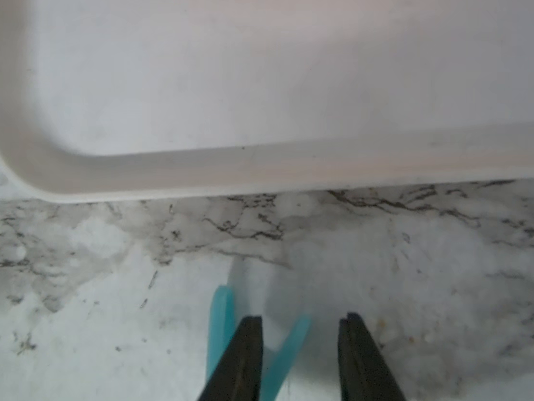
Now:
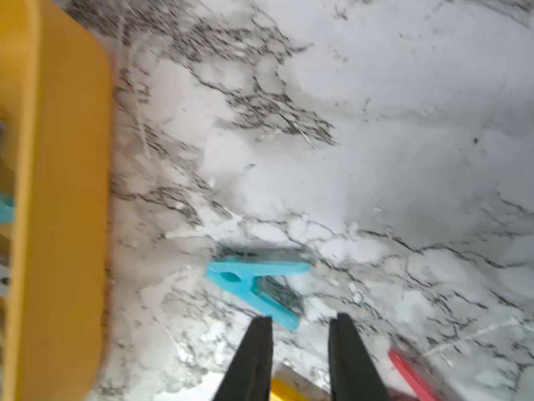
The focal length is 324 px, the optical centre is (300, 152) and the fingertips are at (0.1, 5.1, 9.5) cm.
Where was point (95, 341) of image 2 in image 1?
out of view
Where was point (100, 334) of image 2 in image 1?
out of view
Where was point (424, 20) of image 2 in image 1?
[143, 306]
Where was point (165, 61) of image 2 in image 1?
out of view
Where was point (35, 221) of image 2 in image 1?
out of view
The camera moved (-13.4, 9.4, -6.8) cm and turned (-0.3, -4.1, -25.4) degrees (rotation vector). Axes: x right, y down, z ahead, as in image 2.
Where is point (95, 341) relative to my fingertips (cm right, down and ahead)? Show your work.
Match in image 1: out of view, so can't triangulate
Depth ≈ 17.6 cm
Right of the camera ≈ -11.1 cm
Down from the camera ≈ 9.6 cm
From the fingertips = (right, down, depth) − fingertips = (-11.1, 9.6, 17.6) − (0.1, 5.1, 9.5) = (-11.2, 4.5, 8.1) cm
Between the fingers? no
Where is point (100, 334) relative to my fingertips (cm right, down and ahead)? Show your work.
Match in image 1: out of view, so can't triangulate
Depth ≈ 18.2 cm
Right of the camera ≈ -11.2 cm
Down from the camera ≈ 9.5 cm
From the fingertips = (right, down, depth) − fingertips = (-11.2, 9.5, 18.2) − (0.1, 5.1, 9.5) = (-11.3, 4.4, 8.7) cm
Between the fingers? no
